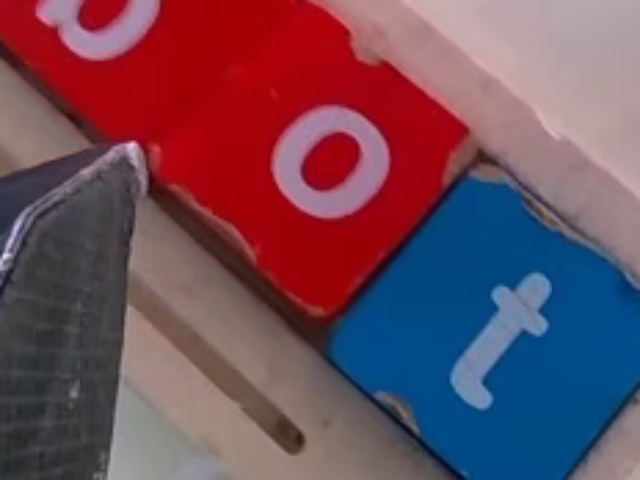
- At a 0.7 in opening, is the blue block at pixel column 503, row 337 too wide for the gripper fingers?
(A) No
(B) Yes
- (B)
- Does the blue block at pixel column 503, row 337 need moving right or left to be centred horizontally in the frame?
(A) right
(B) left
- (B)
